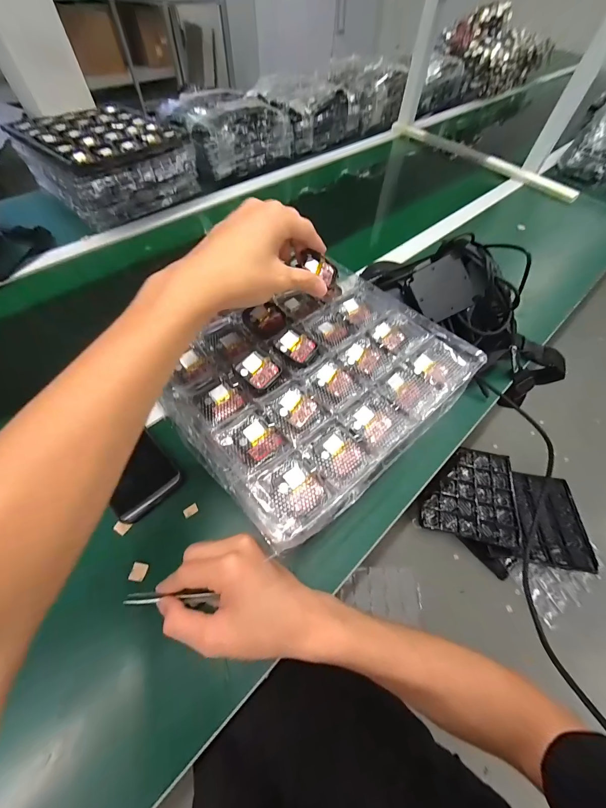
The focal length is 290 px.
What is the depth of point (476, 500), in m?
1.02
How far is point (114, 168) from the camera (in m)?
0.59
